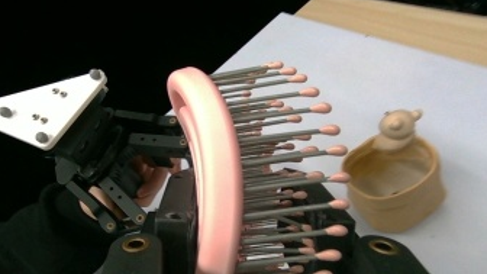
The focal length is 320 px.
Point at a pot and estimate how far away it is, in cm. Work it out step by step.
Location: (397, 181)
Edges: (377, 134), (412, 226)
Size in the image = √((412 - 377)² + (226 - 134)²) = 98 px
Real size ≈ 9.4 cm
Distance from the camera = focal length × real size / size in the image = 320 × 9.4 / 98 = 30.7 cm
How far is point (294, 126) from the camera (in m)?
0.450
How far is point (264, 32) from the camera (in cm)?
60.8
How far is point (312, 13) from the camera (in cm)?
60.8
